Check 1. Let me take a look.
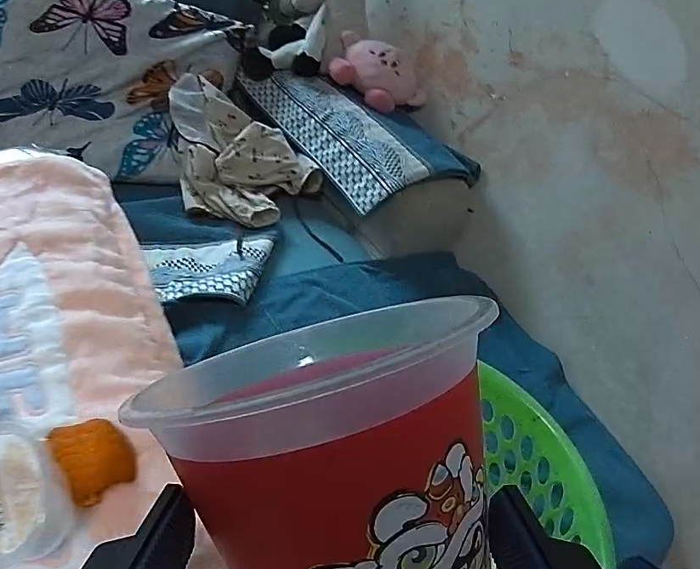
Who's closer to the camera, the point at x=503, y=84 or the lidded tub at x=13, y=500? The lidded tub at x=13, y=500.
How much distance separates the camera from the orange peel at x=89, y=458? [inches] 8.8 inches.
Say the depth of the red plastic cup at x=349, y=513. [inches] 3.5 inches.
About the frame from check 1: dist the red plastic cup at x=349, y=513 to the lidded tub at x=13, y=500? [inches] 7.2 inches.
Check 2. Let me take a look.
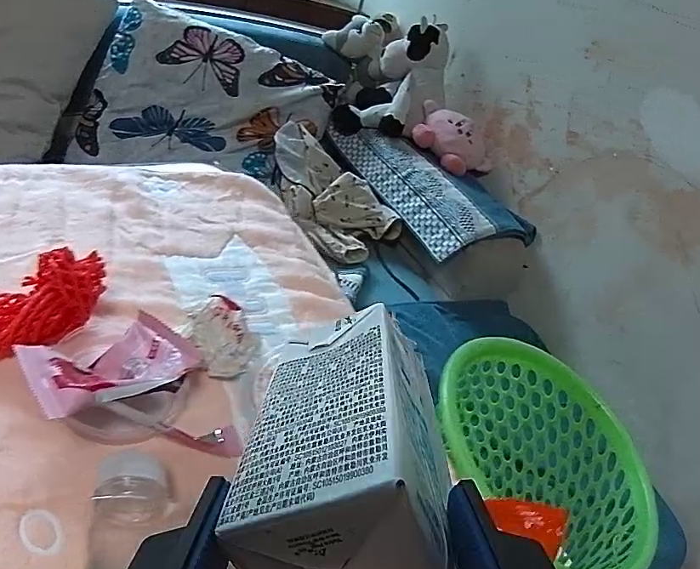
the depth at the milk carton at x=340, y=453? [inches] 4.1 inches.
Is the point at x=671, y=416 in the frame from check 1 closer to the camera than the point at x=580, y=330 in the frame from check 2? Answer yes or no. Yes.
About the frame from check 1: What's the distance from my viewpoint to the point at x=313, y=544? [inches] 3.5 inches.
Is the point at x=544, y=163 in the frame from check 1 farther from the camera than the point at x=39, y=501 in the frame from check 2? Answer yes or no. Yes.
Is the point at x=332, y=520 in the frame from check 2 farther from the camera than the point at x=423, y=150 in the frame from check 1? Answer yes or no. No.
